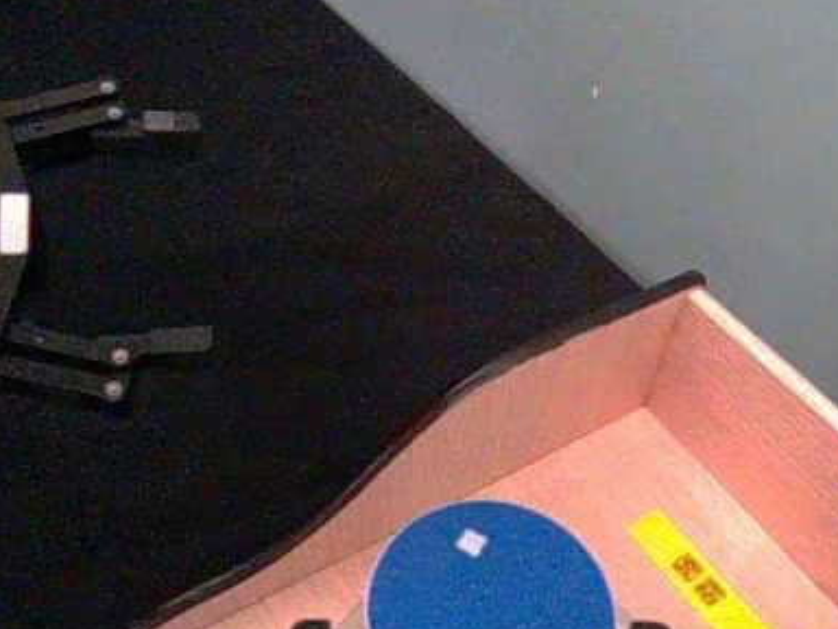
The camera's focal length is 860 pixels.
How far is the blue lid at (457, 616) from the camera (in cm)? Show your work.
Actual size ≈ 4.4 cm
Endpoints: (367, 616), (614, 616)
Size in pixels = 614 − 367 = 247 px
Distance = focal length × actual size / size in pixels = 860 × 4.4 / 247 = 15.3 cm
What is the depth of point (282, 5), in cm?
63.9
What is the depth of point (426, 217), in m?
0.486
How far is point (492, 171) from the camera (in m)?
0.519
